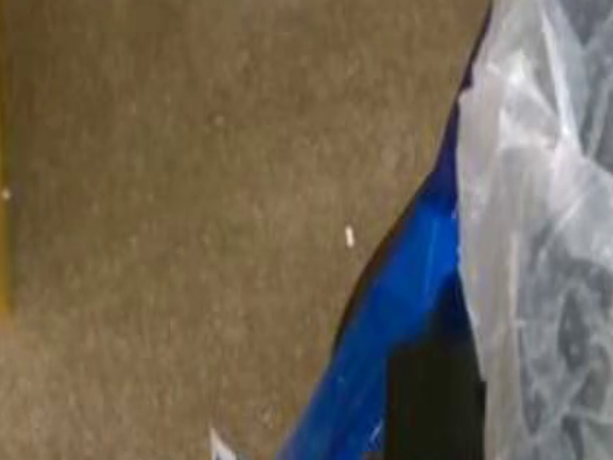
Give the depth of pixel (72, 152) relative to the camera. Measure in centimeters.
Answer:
That's 50.8 centimeters.
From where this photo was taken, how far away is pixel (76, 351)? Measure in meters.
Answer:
Somewhere near 0.456 meters.
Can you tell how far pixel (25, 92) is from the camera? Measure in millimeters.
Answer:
I'd estimate 526 millimeters.
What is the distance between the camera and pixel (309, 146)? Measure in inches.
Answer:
Its depth is about 20.1 inches.
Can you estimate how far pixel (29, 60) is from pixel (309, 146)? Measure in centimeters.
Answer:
Looks like 19.9 centimeters.
